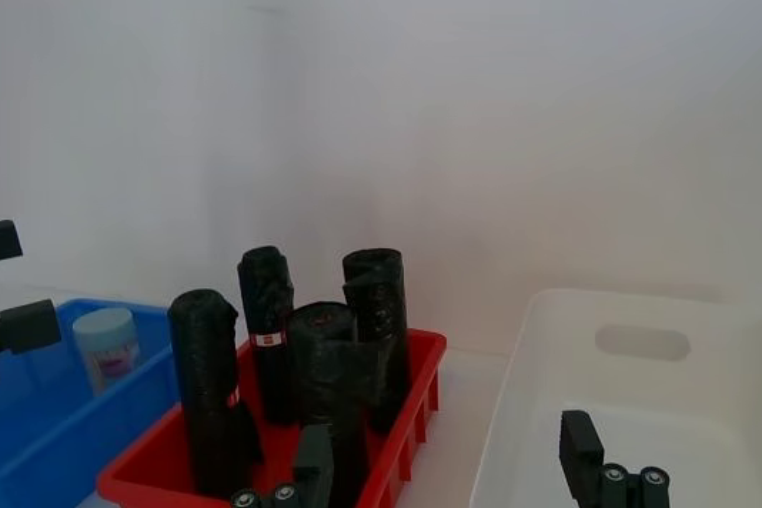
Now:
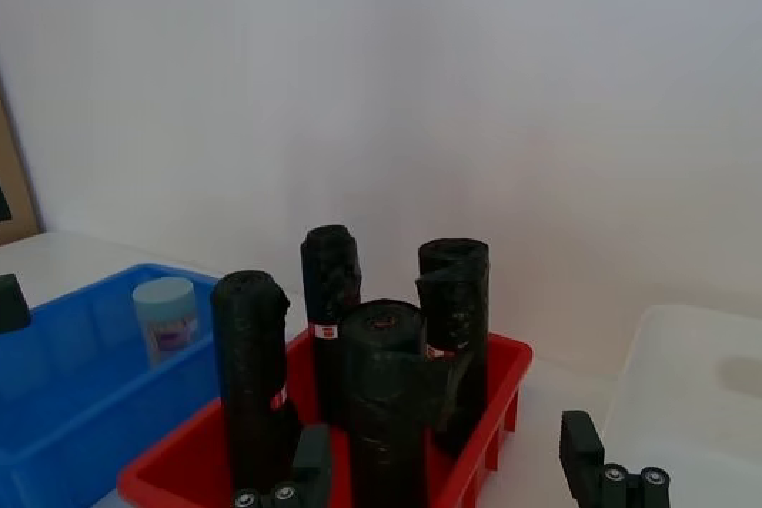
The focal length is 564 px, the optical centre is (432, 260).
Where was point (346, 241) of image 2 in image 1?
[277, 260]
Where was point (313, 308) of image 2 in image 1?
[252, 321]
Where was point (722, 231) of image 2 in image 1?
[590, 226]
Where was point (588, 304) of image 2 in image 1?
[491, 297]
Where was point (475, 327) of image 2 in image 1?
[396, 321]
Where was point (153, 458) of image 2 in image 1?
[124, 461]
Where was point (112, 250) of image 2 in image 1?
[29, 291]
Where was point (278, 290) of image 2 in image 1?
[227, 304]
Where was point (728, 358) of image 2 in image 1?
[601, 327]
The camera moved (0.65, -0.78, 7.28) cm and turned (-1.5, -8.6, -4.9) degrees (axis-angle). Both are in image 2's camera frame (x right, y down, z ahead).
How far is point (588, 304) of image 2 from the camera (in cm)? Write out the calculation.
In image 1: (491, 297)
Lens distortion: small
Corrected for the turn = (491, 297) rotated by (1.5, 8.6, 4.9) degrees = (575, 292)
Parallax in x = 575 − 588 = -13 px
Pixels from centre = 575 − 432 = 143 px
Depth = (focal length × move right − pixels from centre × move ahead) / parallax = (564 × 0.65 − 143 × 7.28) / (-13) = (366.6 − 1041.04) / (-13) = -674.44 / (-13) = 51.9 cm
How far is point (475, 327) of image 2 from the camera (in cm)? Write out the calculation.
In image 1: (396, 321)
Lens distortion: small
Corrected for the turn = (396, 321) rotated by (1.5, 8.6, 4.9) degrees = (476, 306)
Parallax in y = 306 − 327 = -21 px
Pixels from centre = 306 − 260 = 46 px
Depth = (focal length × move down − pixels from centre × move ahead) / parallax = (564 × (-0.78) − 46 × 7.28) / (-21) = (-439.92 − 334.88) / (-21) = -774.8 / (-21) = 36.9 cm
